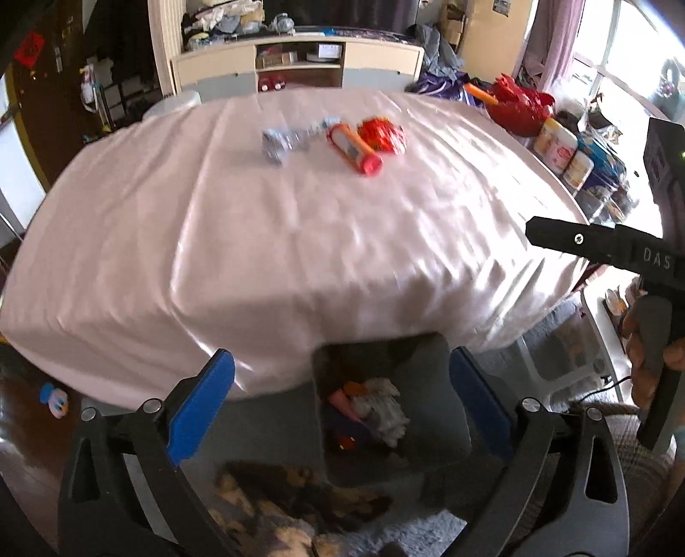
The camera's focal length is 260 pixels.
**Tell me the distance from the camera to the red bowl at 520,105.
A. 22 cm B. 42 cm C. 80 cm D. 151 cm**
B. 42 cm

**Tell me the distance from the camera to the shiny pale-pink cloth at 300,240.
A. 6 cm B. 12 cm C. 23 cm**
C. 23 cm

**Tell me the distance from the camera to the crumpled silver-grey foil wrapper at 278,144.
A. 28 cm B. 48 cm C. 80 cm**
A. 28 cm

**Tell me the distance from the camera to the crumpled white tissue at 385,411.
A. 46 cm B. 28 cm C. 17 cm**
A. 46 cm

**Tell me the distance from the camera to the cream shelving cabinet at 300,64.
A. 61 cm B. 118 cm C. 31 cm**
B. 118 cm

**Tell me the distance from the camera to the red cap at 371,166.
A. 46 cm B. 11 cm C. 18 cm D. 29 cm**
D. 29 cm

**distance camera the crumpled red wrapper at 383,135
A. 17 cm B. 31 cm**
B. 31 cm

